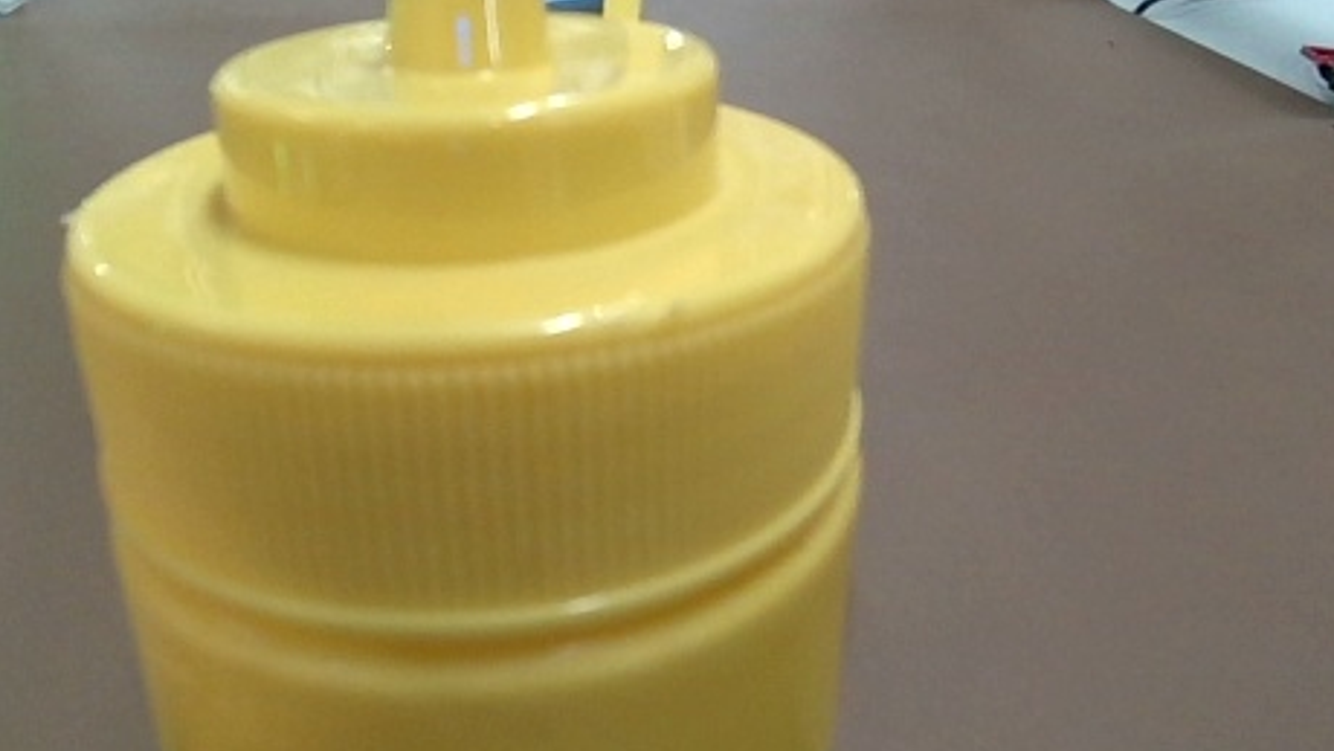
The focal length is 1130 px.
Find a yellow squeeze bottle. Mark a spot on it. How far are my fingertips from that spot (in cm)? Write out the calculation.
Where the fingertips would meet: pixel (560, 712), depth ≈ 16.4 cm
Yellow squeeze bottle: pixel (468, 343), depth ≈ 6.3 cm
Forward = object depth - fingertip depth = 6.3 - 16.4 = -10.1 cm
Right of the fingertips ≈ 0.1 cm
Down from the fingertips ≈ -5.8 cm
Distance = √(forward² + right² + down²) = √((-10.1)² + 0.1² + (-5.8)²) = 11.6 cm
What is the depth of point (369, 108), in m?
0.070
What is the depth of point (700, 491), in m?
0.071
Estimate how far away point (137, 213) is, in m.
0.075
